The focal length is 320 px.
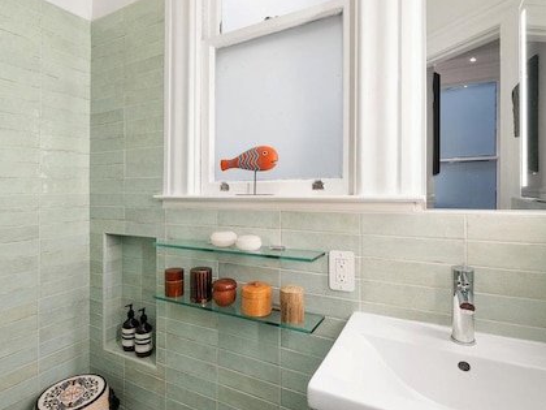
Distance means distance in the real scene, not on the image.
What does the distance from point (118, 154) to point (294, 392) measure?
126 centimetres

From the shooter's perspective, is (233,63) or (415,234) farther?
(233,63)

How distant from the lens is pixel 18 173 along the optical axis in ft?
4.16

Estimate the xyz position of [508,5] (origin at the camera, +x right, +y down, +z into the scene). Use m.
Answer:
(0.71, -0.61, 1.02)

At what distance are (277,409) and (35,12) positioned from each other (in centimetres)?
194

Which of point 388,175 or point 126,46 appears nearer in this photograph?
point 388,175

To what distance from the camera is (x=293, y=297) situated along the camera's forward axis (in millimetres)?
1054

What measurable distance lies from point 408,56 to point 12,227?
164 centimetres

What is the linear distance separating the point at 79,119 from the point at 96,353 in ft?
3.94

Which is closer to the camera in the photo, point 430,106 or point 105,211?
point 430,106

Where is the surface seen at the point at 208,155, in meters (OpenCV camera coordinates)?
(-0.29, -0.22, 1.33)

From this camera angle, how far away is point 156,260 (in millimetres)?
1440

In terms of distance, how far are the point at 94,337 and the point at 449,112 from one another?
1.86 metres

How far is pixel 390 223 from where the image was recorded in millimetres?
1026

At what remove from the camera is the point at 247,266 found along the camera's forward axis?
1.23 meters

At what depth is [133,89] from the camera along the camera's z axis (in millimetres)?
1413

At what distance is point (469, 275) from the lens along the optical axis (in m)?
0.93

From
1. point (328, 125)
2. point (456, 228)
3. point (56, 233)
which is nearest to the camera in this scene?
point (456, 228)

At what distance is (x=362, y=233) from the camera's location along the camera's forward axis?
106cm

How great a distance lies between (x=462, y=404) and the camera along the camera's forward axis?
85 cm

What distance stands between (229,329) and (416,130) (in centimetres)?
98

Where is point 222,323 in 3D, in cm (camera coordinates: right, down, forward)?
(-21, 47, 128)

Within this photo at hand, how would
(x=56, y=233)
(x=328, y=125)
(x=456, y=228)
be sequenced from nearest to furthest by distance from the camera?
1. (x=456, y=228)
2. (x=328, y=125)
3. (x=56, y=233)
